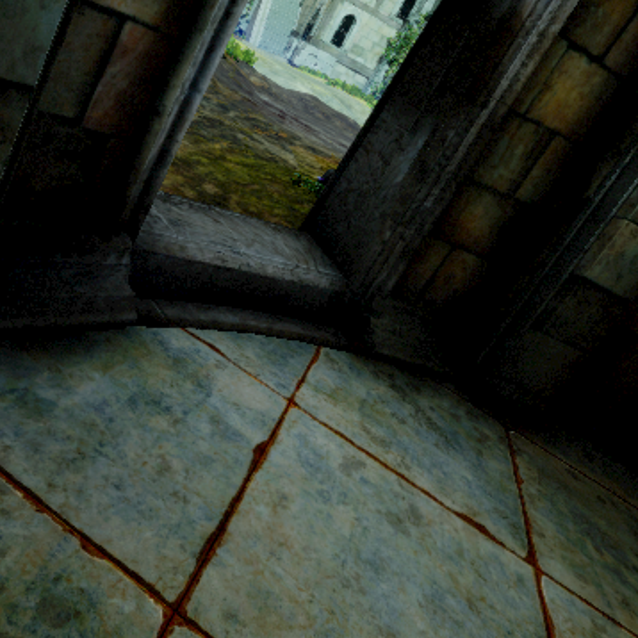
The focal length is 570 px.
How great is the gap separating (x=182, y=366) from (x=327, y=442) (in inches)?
25.9

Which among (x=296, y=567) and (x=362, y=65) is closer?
(x=296, y=567)

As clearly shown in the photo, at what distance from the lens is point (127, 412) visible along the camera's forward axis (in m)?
1.92

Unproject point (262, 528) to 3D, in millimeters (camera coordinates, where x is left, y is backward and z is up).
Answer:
(188, -1870, -621)

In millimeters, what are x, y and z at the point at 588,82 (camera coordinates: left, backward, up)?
(-1416, -3053, 1269)

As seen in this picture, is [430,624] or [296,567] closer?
[296,567]

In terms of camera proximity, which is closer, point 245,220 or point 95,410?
point 95,410

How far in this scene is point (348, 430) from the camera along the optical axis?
2598mm

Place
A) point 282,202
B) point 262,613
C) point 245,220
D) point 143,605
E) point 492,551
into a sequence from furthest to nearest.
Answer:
point 282,202, point 245,220, point 492,551, point 262,613, point 143,605

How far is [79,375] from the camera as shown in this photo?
6.34 ft

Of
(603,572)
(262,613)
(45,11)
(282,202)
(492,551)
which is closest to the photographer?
(45,11)

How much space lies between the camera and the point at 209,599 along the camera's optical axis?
62.0 inches

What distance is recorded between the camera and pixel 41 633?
1273 millimetres

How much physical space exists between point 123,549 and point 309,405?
1167 millimetres

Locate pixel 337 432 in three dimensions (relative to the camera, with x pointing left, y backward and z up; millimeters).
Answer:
(-58, -2540, -452)

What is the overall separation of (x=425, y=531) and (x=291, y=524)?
1.99 feet

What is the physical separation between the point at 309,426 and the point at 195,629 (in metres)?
1.04

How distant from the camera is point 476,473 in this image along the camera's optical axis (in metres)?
2.91

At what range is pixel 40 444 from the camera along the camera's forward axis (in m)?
1.63

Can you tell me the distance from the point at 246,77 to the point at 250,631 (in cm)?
1145

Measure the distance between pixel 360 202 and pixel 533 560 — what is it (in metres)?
1.93

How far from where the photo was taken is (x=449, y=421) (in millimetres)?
3214

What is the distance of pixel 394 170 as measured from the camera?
324 cm
